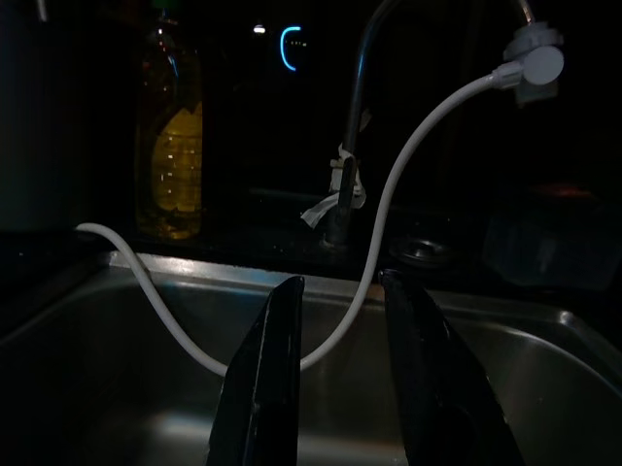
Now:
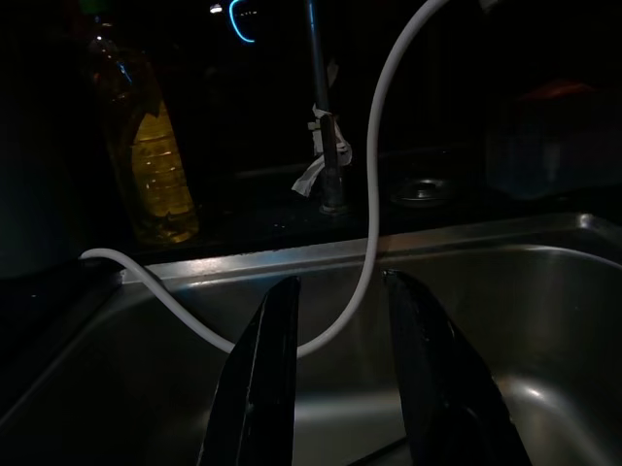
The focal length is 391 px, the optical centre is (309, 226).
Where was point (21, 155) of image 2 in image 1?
[52, 117]
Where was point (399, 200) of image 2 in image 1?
[397, 254]
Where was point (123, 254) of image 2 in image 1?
[119, 236]
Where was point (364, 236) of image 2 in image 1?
[357, 278]
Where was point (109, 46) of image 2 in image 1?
[167, 40]
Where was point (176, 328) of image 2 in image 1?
[151, 322]
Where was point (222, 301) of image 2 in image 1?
[203, 307]
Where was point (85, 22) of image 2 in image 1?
[151, 14]
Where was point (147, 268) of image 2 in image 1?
[138, 256]
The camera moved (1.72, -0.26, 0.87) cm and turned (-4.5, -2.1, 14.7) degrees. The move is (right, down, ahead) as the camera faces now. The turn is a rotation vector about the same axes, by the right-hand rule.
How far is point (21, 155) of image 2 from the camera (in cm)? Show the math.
Same point in image 1: (52, 117)
Lens distortion: small
Without the rotation = (52, 117) rotated by (4.5, 2.1, -14.7) degrees = (45, 154)
Parallax in x = 45 - 21 = 24 px
Pixels from centre = 45 - 309 = -264 px
Depth = (focal length × move right - pixels from centre × move ahead) / parallax = (391 × 1.72 - (-264) × 0.87) / 24 = (672.52 - (-229.68)) / 24 = 902.2 / 24 = 37.6 cm
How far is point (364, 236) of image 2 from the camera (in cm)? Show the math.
Same point in image 1: (357, 278)
Lens distortion: small
Without the rotation = (357, 278) rotated by (4.5, 2.1, -14.7) degrees = (379, 232)
Parallax in x = 379 - 364 = 15 px
Pixels from centre = 379 - 309 = 70 px
Depth = (focal length × move right - pixels from centre × move ahead) / parallax = (391 × 1.72 - 70 × 0.87) / 15 = (672.52 - 60.9) / 15 = 611.62 / 15 = 40.8 cm
